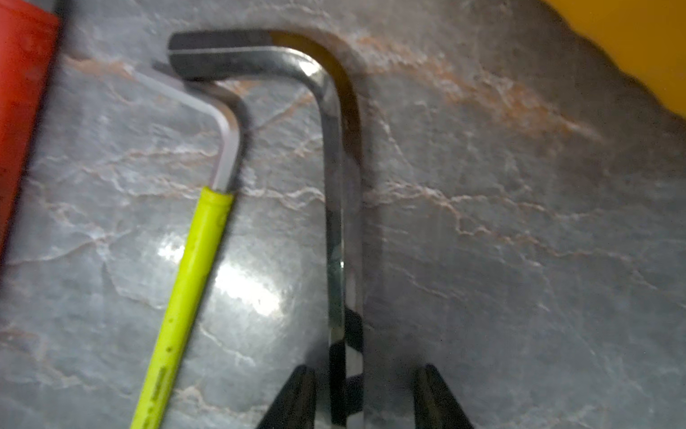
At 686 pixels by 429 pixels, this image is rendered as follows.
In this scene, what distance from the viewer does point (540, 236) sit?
0.086 m

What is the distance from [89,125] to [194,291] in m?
0.053

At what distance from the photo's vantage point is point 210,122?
0.088 meters

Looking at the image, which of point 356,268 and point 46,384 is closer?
point 356,268

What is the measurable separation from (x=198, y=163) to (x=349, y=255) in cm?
5.0

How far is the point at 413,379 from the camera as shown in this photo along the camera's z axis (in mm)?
96

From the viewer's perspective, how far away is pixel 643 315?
88mm

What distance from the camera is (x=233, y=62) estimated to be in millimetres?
77

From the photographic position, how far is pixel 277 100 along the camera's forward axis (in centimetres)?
8.6

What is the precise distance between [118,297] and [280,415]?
0.062m

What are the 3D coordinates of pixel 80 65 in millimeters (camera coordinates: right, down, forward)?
(-72, -38, 88)

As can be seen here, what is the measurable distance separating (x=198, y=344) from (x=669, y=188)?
0.148m

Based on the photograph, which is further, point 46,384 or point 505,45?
point 46,384

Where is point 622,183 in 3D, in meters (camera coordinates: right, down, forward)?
(0.081, -0.008, 0.083)

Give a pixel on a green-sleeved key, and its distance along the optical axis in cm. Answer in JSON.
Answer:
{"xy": [189, 306], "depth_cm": 9.1}

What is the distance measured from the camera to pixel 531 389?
9.4cm

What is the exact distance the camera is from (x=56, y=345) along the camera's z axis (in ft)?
0.334
